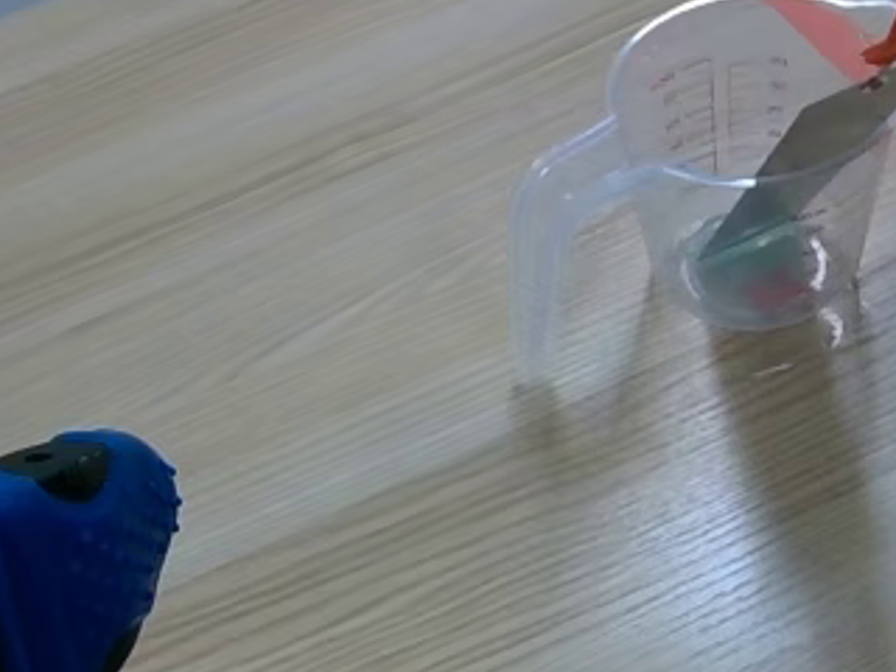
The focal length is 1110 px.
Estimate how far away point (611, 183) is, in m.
0.33
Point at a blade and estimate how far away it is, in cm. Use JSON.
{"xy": [833, 127], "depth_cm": 28.7}
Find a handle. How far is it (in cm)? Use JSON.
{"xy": [578, 177], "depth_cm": 34.4}
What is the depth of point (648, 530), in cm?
35.5
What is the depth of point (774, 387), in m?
0.38
